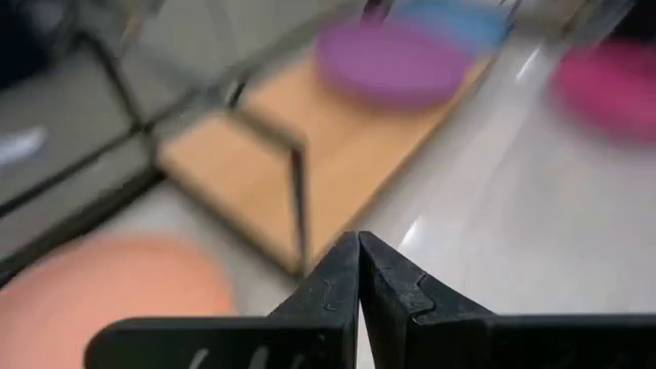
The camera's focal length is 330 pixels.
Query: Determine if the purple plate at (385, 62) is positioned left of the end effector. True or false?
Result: false
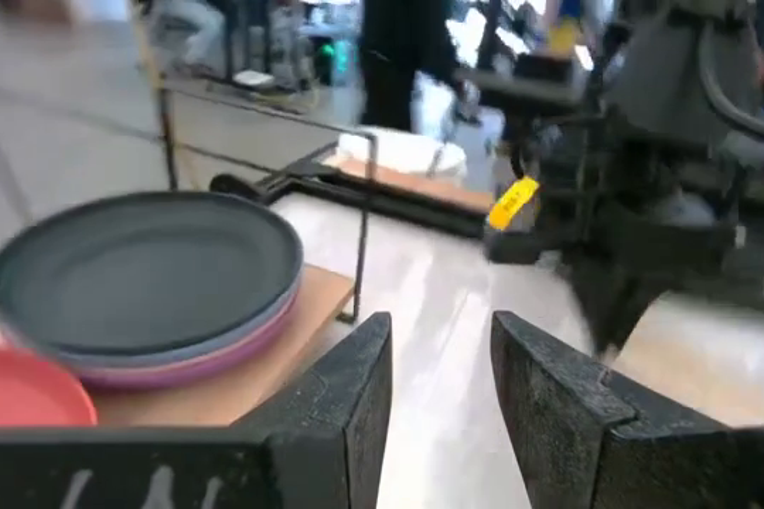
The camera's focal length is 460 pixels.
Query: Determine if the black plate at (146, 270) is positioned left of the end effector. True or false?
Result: true
